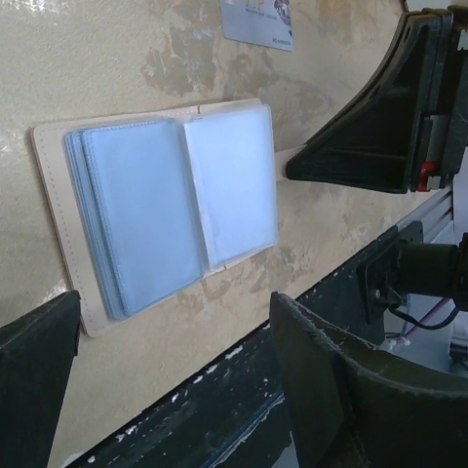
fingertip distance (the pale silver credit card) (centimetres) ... 22.2
